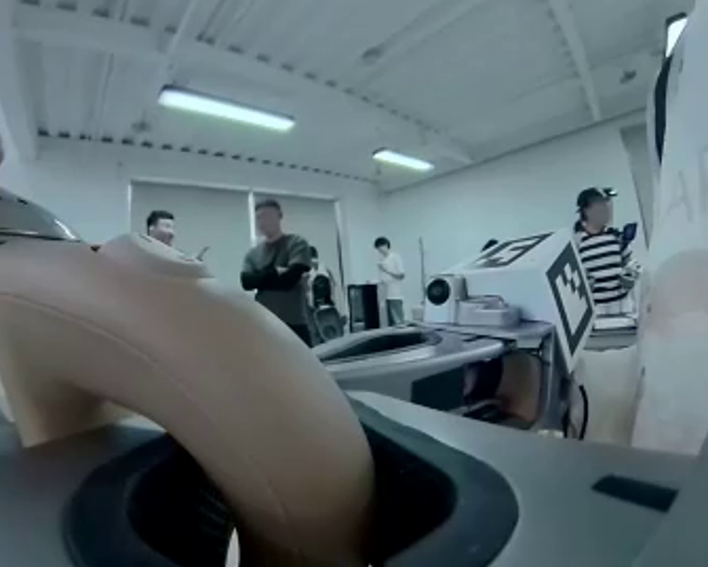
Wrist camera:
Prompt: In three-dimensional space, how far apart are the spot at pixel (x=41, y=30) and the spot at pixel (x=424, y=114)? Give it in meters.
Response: Roughly 3.708 m.

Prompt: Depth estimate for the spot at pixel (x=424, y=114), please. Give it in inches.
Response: I'd say 136.8 in.

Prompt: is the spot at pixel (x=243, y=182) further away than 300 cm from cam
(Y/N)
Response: Y.

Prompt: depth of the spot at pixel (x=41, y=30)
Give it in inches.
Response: Estimated at 35.9 in.

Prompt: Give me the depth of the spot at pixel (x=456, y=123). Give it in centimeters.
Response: About 376.8 cm from the camera.

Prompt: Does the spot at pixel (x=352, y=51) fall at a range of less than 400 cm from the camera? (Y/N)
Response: Y.

